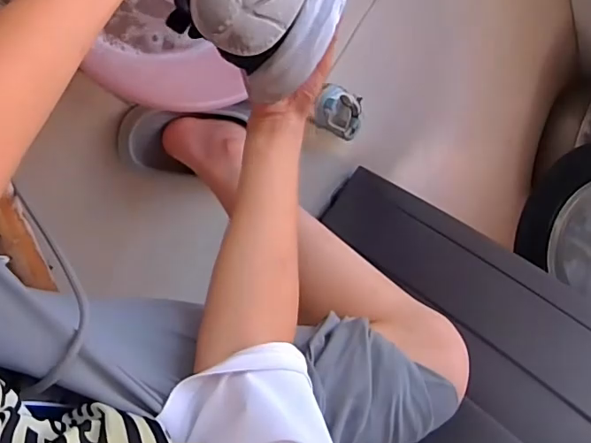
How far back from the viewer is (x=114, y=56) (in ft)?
1.799

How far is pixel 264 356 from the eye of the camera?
35.7cm

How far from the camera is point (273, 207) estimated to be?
1.434 ft

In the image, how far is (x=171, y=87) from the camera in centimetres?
59.8

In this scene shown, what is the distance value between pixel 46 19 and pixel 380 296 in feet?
1.262

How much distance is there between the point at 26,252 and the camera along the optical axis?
397mm

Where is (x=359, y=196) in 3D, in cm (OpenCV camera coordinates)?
(11.8, -4.3, 98.7)

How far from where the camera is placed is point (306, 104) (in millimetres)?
490

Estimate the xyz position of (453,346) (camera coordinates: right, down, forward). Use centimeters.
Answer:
(15.2, 11.4, 48.2)

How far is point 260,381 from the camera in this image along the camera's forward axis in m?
0.336

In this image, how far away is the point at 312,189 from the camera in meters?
0.969

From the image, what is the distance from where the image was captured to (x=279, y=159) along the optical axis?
1.526 ft

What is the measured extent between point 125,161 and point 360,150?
0.494m

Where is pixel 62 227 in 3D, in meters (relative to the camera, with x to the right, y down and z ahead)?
(-0.292, 0.011, 0.641)
